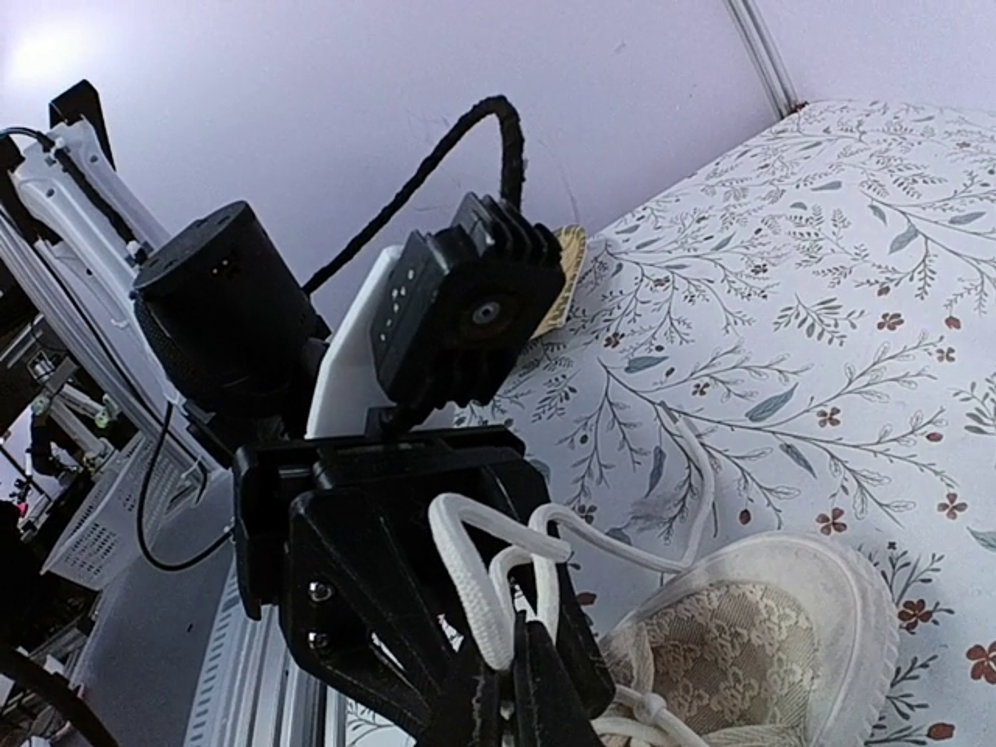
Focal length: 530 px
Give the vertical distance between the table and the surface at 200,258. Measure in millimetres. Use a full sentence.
The surface at 200,258 is 217 mm above the table.
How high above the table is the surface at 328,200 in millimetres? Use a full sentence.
Relative to the table, the height of the surface at 328,200 is 201 mm.
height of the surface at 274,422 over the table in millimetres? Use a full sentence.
The surface at 274,422 is 149 mm above the table.
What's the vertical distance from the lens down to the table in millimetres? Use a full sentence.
The lens's height over the table is 205 mm.
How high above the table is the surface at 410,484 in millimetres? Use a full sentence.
The surface at 410,484 is 129 mm above the table.
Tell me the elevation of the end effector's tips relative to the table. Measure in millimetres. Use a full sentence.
The fingertips are 125 mm off the table.
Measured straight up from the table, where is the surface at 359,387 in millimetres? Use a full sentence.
Measured up from the table, the surface at 359,387 is at 153 mm.
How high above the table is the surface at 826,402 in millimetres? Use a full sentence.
Relative to the table, the height of the surface at 826,402 is 0 mm.
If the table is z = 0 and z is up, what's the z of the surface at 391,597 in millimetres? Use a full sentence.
The surface at 391,597 is 129 mm above the table.
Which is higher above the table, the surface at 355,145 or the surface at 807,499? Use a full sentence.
Of the surface at 355,145 and the surface at 807,499, the surface at 355,145 is higher.
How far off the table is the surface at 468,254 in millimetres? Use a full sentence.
Relative to the table, the height of the surface at 468,254 is 177 mm.
